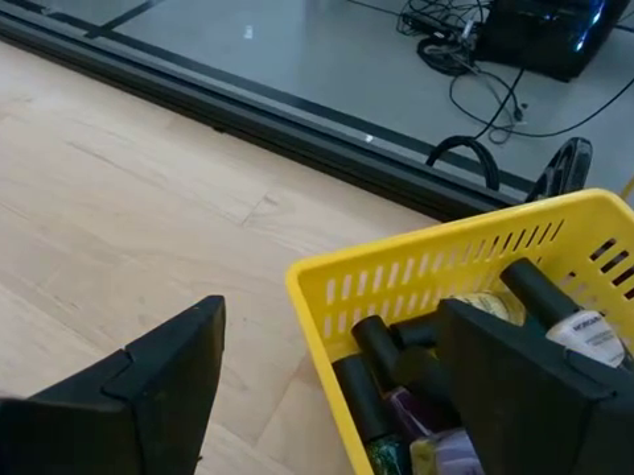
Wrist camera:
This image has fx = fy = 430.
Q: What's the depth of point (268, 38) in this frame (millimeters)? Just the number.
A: 2089
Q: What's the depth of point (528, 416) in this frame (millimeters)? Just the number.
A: 72
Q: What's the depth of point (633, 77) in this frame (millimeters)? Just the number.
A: 2081
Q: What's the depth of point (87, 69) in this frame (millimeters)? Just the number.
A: 318
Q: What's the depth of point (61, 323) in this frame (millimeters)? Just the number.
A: 194
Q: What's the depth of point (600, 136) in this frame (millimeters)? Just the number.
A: 1778
